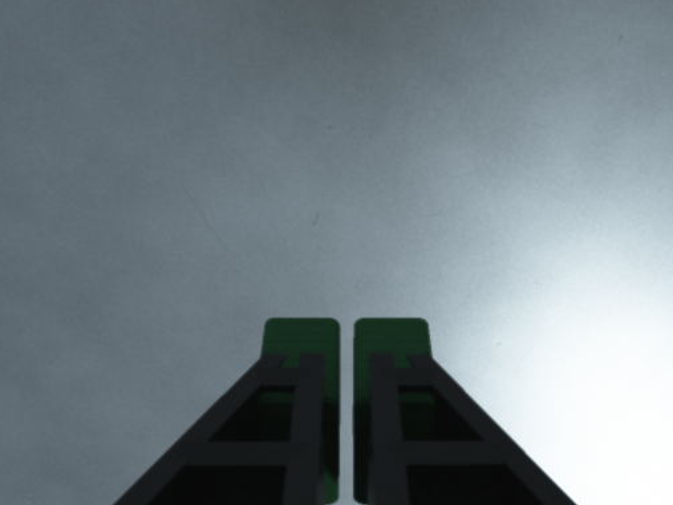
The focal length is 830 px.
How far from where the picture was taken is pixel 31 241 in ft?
0.622

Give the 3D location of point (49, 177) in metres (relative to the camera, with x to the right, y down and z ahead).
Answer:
(-0.061, -0.016, 0.181)

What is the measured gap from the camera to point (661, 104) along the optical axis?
0.171m

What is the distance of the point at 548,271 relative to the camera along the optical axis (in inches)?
7.62

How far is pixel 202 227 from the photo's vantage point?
18.7 centimetres

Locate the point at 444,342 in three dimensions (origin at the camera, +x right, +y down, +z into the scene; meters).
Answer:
(0.027, 0.022, 0.205)

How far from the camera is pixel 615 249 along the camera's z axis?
19.0 centimetres

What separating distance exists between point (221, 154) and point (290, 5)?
3.5cm

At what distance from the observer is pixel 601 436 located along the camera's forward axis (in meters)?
0.223

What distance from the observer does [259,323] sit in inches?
7.95

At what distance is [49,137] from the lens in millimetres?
176

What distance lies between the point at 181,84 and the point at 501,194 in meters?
0.072

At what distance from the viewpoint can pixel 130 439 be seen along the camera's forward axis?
0.223 metres

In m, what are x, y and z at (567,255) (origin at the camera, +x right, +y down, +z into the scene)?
(0.054, 0.001, 0.191)

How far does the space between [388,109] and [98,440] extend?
0.119 metres
